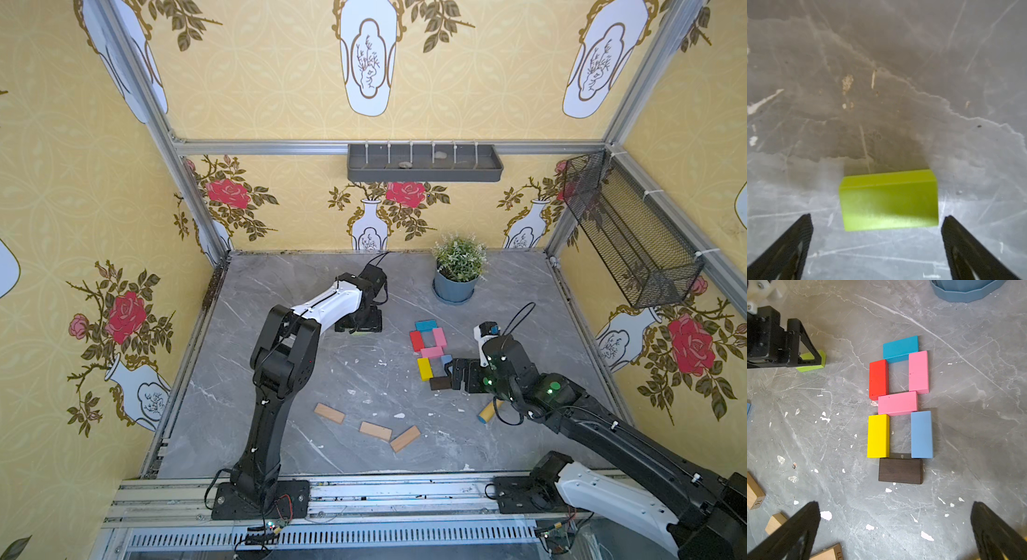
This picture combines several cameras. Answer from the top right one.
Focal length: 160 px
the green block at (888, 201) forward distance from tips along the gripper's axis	0.007 m
